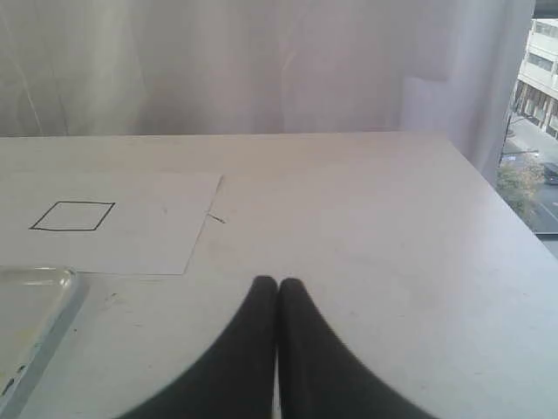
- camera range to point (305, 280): 40.9 cm
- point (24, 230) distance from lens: 50.6 cm
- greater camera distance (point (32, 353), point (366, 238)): Point (366, 238)
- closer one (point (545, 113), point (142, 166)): Point (142, 166)
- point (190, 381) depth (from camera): 6.5 cm
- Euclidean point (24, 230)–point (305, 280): 33.8 cm
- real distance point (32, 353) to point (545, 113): 229.7 cm
